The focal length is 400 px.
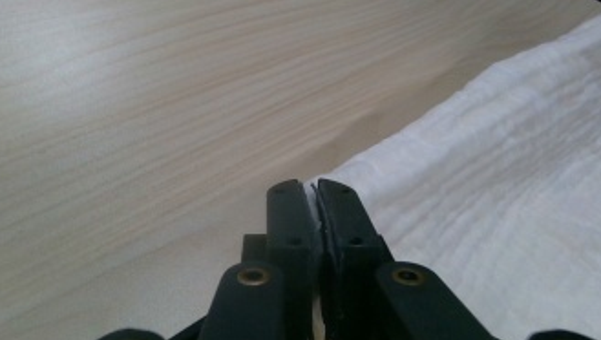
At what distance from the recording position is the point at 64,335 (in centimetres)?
11.0

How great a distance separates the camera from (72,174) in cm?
14.4

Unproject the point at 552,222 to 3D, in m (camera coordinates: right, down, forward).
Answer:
(0.118, 0.025, 0.193)

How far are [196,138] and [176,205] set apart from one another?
0.121 feet

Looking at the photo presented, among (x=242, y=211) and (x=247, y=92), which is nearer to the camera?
(x=242, y=211)

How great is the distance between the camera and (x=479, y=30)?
12.95 inches

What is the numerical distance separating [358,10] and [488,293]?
215 millimetres

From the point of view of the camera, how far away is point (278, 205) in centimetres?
9.2

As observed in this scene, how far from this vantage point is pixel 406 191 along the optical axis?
0.549 ft

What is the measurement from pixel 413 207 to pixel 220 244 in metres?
0.081

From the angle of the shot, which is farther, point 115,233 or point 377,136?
point 377,136

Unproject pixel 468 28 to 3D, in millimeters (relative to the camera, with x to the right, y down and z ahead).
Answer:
(131, -111, 326)

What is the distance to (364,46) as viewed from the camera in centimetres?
26.3

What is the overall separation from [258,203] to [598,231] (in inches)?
6.42

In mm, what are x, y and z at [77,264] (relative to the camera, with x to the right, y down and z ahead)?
(-74, 31, 124)

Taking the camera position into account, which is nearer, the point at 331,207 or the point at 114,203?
the point at 331,207

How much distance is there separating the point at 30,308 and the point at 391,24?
0.901 feet

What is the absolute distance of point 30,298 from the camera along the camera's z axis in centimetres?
11.3

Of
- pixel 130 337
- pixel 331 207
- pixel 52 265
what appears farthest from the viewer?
pixel 52 265

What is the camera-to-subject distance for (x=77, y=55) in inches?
7.25

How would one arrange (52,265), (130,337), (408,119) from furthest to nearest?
(408,119) → (52,265) → (130,337)

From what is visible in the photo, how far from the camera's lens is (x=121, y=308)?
12.0 cm

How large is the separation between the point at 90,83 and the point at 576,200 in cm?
24.2
